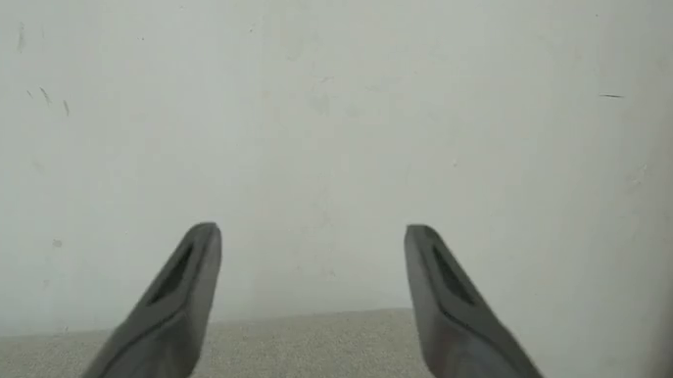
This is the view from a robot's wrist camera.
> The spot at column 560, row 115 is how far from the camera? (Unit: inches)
23.8 inches.
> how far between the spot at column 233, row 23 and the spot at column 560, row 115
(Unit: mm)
410 millimeters.
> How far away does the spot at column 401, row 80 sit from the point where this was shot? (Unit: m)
0.540 meters.
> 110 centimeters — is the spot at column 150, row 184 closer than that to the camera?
Yes.
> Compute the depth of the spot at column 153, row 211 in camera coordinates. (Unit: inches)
20.6 inches.
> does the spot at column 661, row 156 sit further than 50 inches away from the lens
No.
